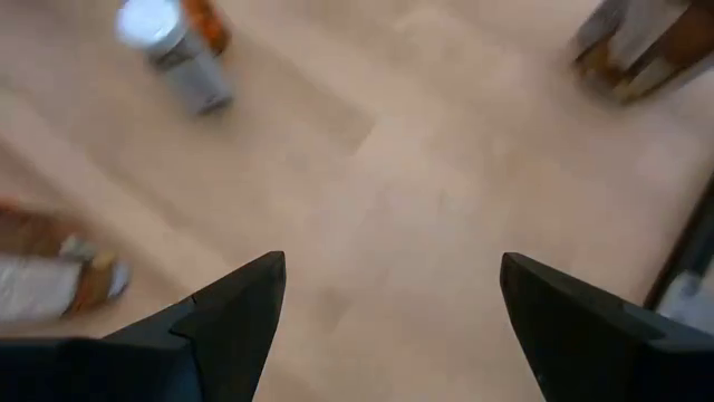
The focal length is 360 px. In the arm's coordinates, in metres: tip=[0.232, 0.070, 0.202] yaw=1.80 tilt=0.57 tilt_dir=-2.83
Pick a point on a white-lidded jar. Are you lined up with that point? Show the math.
White-lidded jar: at (152, 26)
Spot straight below the gripper: (384, 272)
Offset right in the picture ≈ -0.177 m
Offset up in the picture ≈ 0.183 m
Picture right, in the arm's axes = (cos(yaw), sin(yaw)) = (cos(1.80), sin(1.80)) = (-0.227, 0.974)
Picture up, in the arm's axes = (-sin(yaw), cos(yaw)) = (-0.974, -0.227)
Move = offset right × picture right + offset up × picture up = -0.177 × (-0.227, 0.974) + 0.183 × (-0.974, -0.227) = (-0.138, -0.214) m
Goal = tip + move = (0.232, 0.070) + (-0.138, -0.214) = (0.094, -0.144) m
Length of the move = √((-0.138)² + (-0.214)²) = 0.255 m
Lined up (within 0.02 m)? 0.255 ≥ 0.02, so no
